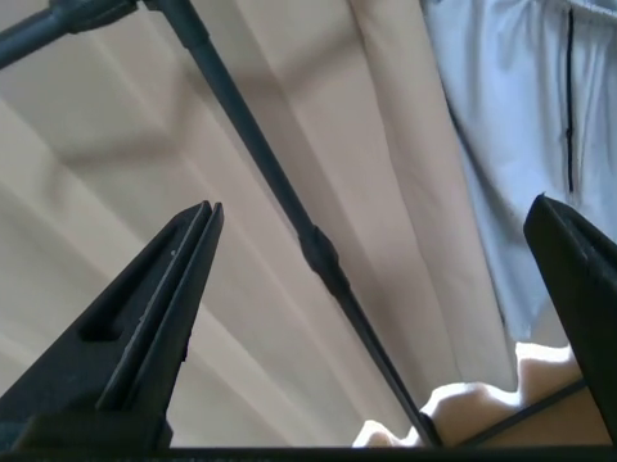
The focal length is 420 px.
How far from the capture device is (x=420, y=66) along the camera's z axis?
37.3cm

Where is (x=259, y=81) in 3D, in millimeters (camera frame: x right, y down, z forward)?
(-50, -154, 433)

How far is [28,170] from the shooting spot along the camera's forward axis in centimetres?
39.7

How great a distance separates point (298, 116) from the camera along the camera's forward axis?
1.529 feet

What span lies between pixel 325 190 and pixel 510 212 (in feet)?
0.793

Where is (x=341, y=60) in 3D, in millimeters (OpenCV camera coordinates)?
(35, -177, 430)

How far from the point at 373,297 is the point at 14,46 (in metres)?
0.511

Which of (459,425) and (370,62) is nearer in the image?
(370,62)

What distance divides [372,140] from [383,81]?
0.092m

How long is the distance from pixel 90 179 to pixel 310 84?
238mm

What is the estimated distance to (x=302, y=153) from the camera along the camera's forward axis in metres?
0.490

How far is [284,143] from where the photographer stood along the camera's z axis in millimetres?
476

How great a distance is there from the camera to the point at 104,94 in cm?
37.7

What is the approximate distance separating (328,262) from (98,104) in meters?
0.257

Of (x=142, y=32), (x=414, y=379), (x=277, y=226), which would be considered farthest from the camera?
(x=414, y=379)

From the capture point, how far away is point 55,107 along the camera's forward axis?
37.7 centimetres

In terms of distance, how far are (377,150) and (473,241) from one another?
177mm

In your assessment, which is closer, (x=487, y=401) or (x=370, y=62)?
(x=370, y=62)

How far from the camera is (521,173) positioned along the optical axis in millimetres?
468

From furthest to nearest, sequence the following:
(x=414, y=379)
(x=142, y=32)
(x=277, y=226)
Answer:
(x=414, y=379) → (x=277, y=226) → (x=142, y=32)

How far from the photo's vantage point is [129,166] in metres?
0.416

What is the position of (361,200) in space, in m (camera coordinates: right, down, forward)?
(0.070, -0.040, 0.538)
